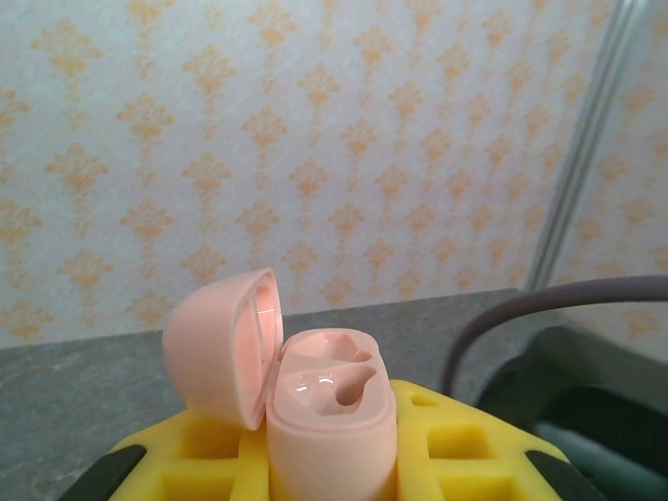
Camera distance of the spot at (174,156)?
approximately 50.2 centimetres

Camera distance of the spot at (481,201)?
approximately 75.4 centimetres

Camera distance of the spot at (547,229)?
approximately 85.2 centimetres

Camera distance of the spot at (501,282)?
approximately 86.6 centimetres

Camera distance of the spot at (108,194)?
approximately 48.5 centimetres

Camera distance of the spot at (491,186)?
approximately 75.0 centimetres

